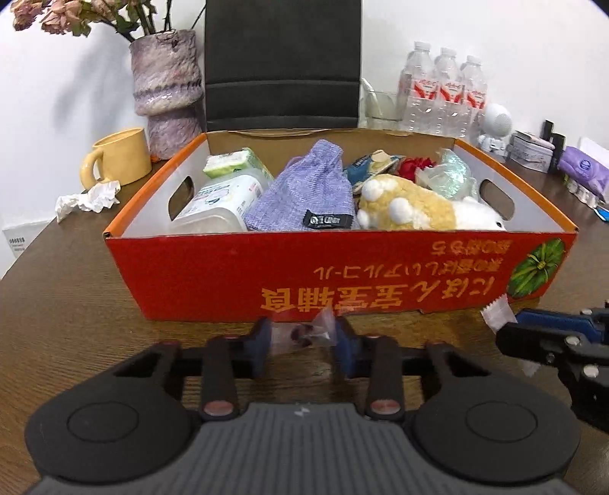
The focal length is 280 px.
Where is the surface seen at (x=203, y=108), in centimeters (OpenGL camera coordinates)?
(-19.8, 28.8, -48.3)

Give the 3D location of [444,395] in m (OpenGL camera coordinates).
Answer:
(0.036, -0.035, -0.059)

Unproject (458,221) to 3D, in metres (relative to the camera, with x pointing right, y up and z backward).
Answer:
(0.114, 0.025, -0.186)

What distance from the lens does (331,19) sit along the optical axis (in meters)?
0.331

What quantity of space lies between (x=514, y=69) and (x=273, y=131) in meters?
0.639

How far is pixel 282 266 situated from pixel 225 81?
15.45 inches

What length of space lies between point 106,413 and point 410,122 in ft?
1.984

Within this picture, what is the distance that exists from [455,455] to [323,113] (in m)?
0.475

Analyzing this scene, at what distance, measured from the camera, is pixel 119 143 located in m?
0.344

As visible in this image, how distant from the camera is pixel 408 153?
13.16 inches

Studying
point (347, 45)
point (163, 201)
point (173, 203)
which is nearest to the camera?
point (163, 201)

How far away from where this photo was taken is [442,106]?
0.470m

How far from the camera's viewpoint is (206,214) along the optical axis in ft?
0.641

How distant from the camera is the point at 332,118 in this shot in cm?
43.4

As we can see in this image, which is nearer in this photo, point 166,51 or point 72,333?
point 72,333

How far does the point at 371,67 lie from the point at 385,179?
40.8 cm

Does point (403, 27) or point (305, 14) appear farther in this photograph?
point (403, 27)

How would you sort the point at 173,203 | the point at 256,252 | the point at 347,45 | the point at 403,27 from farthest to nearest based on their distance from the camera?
the point at 403,27, the point at 347,45, the point at 173,203, the point at 256,252

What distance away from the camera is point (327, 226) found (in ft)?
0.745

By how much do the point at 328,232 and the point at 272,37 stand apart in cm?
40.2

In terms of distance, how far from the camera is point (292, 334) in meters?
0.169

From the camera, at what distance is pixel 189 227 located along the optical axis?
0.197m

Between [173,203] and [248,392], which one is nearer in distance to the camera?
[248,392]
